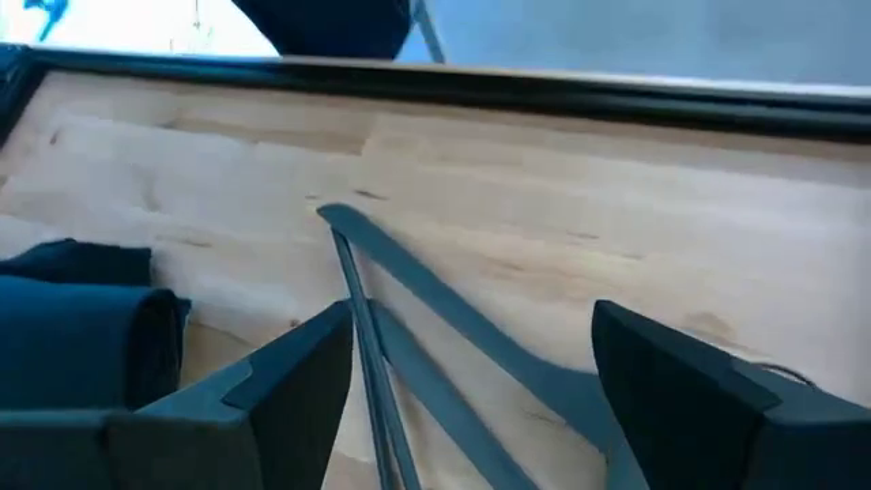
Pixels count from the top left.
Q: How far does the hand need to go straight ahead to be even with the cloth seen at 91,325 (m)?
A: 0.143m
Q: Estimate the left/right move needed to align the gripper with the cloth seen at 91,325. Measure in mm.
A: 228mm to the left
